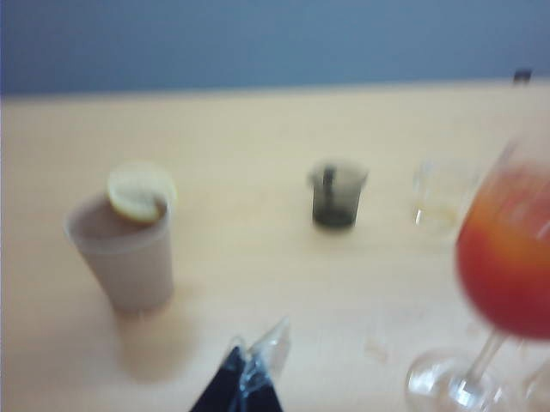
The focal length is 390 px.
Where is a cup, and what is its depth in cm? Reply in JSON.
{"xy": [126, 255], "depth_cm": 28.0}
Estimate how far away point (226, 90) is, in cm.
76.6
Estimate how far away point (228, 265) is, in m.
0.384
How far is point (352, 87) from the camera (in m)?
0.795
